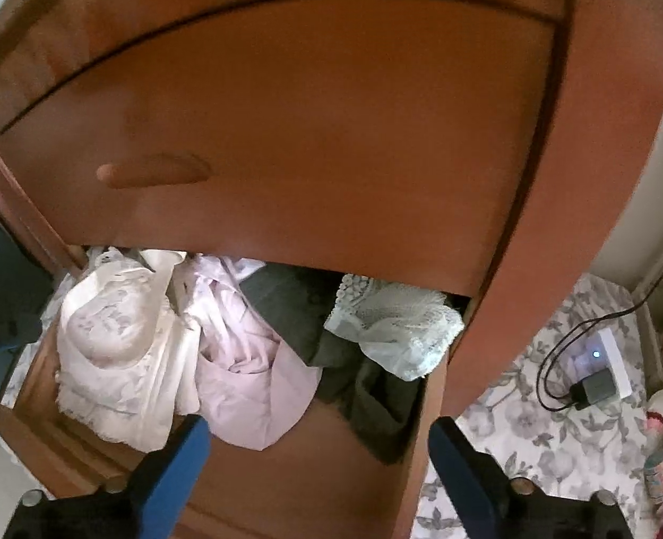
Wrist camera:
Let me know the depth of the pale lilac garment at (252, 379). Measure in centimeters.
Answer: 23.5 centimeters.
Is it point (425, 487) or the dark garment at (363, 385) that's closer to the camera?
Answer: The dark garment at (363, 385).
Let me know the depth of point (510, 327). Measure in centimeters.
Answer: 17.3 centimeters.
